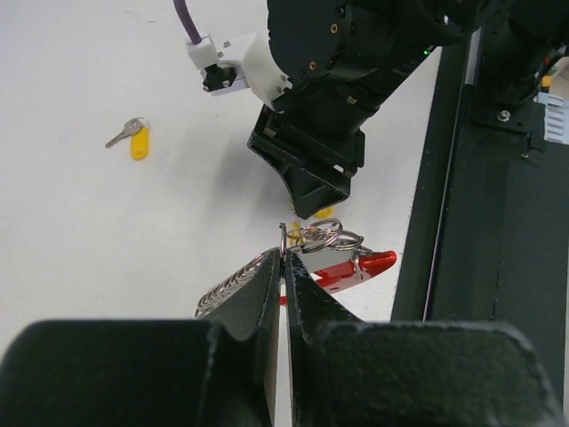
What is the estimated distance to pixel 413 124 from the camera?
431 mm

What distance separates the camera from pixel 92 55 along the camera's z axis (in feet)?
1.598

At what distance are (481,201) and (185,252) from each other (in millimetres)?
336

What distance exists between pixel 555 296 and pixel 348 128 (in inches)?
11.00

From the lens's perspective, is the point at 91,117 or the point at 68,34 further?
the point at 68,34

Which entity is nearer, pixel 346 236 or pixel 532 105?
pixel 346 236

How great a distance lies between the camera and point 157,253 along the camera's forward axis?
0.385 m

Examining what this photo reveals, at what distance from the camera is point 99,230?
1.300 ft

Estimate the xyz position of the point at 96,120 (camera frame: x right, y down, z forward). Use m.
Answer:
(-0.247, -0.128, 0.449)

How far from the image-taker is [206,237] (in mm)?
389

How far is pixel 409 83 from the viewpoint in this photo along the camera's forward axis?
0.453 m

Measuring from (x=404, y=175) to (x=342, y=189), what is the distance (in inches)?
5.34

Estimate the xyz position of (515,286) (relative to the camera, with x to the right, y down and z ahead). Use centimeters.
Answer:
(23.6, 7.0, 35.6)

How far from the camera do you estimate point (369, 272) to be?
0.632ft

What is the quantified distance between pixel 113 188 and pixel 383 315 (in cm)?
34.0

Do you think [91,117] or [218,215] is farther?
[91,117]

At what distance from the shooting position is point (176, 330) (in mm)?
34

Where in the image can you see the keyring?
(332, 238)
